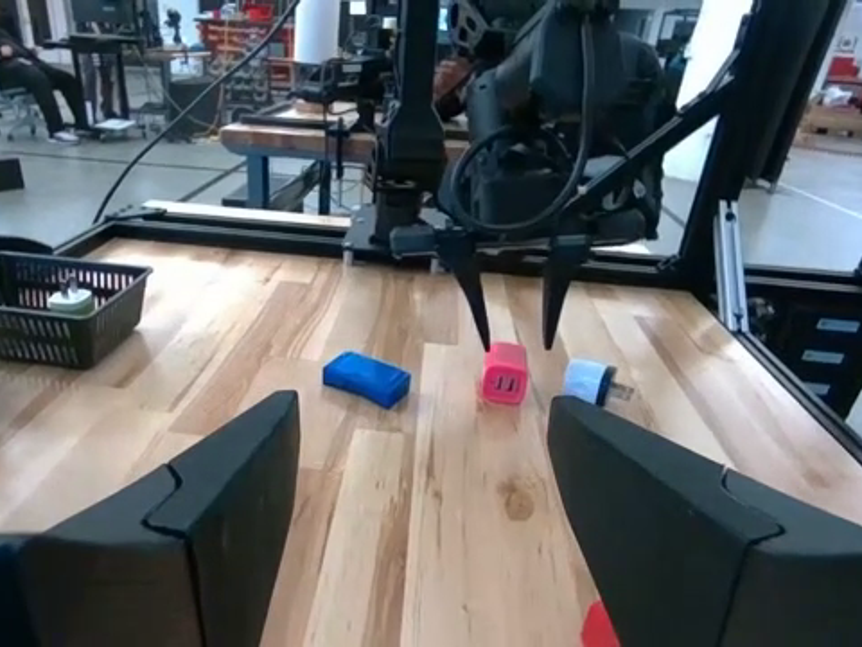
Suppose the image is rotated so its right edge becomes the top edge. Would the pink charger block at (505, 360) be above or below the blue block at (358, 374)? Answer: above
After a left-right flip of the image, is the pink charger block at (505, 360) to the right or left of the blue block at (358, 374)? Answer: left
